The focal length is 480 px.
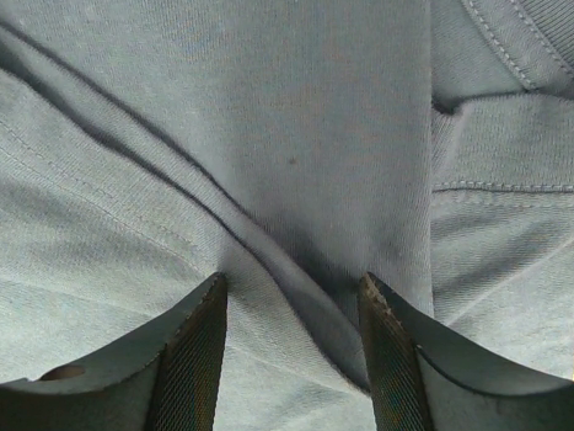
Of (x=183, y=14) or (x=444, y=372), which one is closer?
(x=444, y=372)

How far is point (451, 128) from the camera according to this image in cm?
12.5

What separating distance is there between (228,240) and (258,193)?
0.057 feet

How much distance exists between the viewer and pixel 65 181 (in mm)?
132

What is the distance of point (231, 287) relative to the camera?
0.15 m

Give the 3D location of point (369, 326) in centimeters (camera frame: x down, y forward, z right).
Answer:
(3.0, 13.0, 2.3)

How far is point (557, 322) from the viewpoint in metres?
0.16

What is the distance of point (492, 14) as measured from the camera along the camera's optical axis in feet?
0.37

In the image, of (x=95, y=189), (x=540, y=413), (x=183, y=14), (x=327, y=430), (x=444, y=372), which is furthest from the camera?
(x=327, y=430)

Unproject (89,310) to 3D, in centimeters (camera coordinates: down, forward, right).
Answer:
(3.2, 16.2, -6.7)

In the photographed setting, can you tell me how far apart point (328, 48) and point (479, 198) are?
6.1cm

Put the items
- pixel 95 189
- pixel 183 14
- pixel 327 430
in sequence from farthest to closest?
pixel 327 430, pixel 95 189, pixel 183 14

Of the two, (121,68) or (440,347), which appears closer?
(440,347)

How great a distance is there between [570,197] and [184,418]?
113 mm

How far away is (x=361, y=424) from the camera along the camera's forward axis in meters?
0.19

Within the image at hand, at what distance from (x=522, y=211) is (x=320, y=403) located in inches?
4.09

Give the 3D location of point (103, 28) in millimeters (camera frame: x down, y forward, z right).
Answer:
(-45, 117, -45)

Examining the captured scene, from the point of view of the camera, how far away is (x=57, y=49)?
0.393 ft

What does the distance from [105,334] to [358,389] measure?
0.09m

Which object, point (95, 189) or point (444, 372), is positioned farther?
point (95, 189)

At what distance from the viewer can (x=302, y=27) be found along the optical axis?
0.11 meters

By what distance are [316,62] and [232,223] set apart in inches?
2.01

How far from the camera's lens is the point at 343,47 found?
0.12 m
